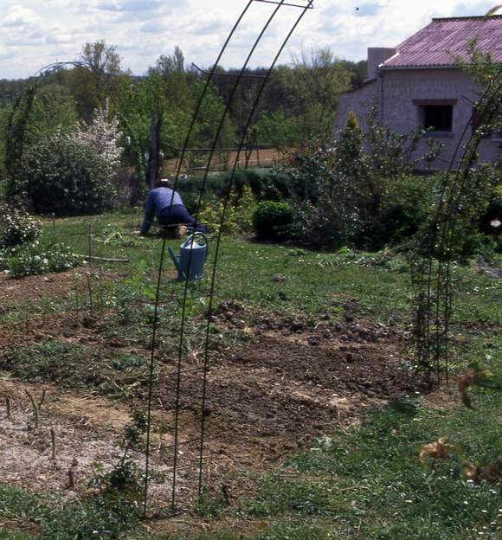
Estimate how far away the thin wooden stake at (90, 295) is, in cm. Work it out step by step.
Edge pixels: (88, 273), (91, 312)
Actual size: about 41.3 cm
Size in the image = sqrt((91 - 88)^2 + (312 - 273)^2) = 39 px
Focal length: about 860 px
Depth = focal length * actual size / size in the image = 860 * 41.3 / 39 = 910.7 cm
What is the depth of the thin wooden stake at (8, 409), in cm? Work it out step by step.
Edge pixels: (7, 397), (9, 419)
Actual size: about 16.0 cm
Size in the image = sqrt((9 - 7)^2 + (419 - 397)^2) = 22 px
Depth = focal length * actual size / size in the image = 860 * 16.0 / 22 = 625.5 cm
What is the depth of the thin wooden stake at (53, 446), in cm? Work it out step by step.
Edge pixels: (52, 428), (54, 460)
Actual size: about 19.5 cm
Size in the image = sqrt((54 - 52)^2 + (460 - 428)^2) = 32 px
Depth = focal length * actual size / size in the image = 860 * 19.5 / 32 = 524.1 cm
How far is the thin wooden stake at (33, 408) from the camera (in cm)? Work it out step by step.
Edge pixels: (27, 390), (37, 428)
Actual size: about 26.6 cm
Size in the image = sqrt((37 - 27)^2 + (428 - 390)^2) = 39 px
Depth = focal length * actual size / size in the image = 860 * 26.6 / 39 = 586.6 cm
